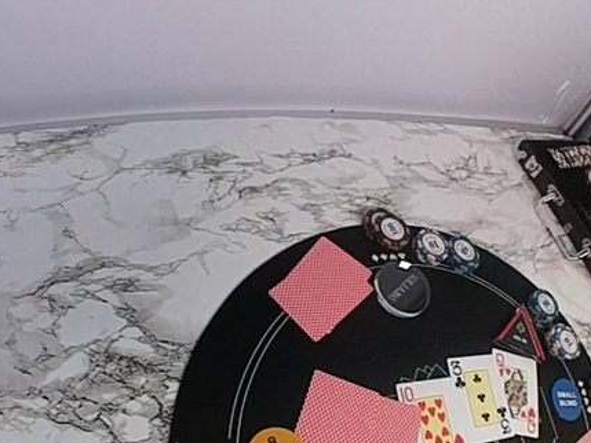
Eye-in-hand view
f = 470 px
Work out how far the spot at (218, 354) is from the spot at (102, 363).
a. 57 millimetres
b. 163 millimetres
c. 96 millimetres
c
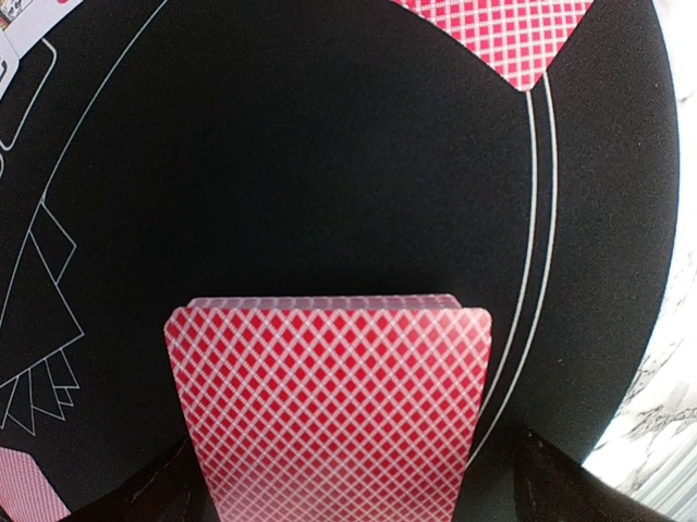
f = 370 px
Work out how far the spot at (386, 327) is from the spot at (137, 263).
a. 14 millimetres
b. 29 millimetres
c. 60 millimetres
c
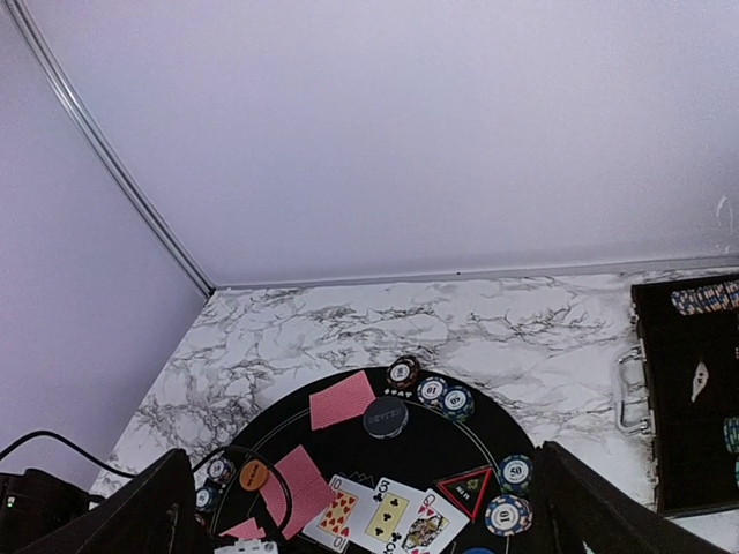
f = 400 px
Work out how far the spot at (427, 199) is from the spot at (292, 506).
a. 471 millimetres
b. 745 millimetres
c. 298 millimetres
a
